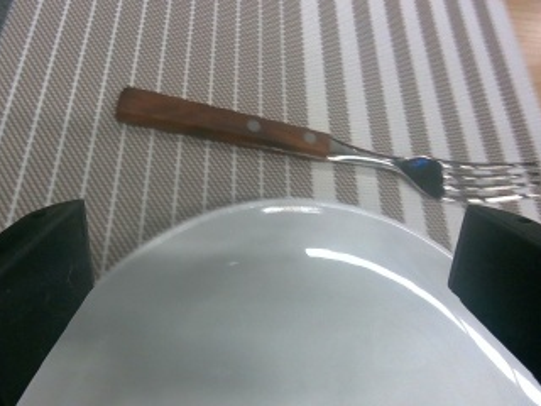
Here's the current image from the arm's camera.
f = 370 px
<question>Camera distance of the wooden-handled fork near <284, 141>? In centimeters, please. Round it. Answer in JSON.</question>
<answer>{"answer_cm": 17}</answer>
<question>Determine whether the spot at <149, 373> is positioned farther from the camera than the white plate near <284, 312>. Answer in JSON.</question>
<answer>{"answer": false}</answer>
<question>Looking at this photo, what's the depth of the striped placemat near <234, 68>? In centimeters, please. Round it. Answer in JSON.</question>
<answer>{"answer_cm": 19}</answer>
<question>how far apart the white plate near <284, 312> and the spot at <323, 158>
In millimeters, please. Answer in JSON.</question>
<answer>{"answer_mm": 75}</answer>
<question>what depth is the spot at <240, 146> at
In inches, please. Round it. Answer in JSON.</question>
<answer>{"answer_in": 7}</answer>
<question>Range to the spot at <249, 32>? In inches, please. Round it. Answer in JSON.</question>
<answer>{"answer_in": 8}</answer>
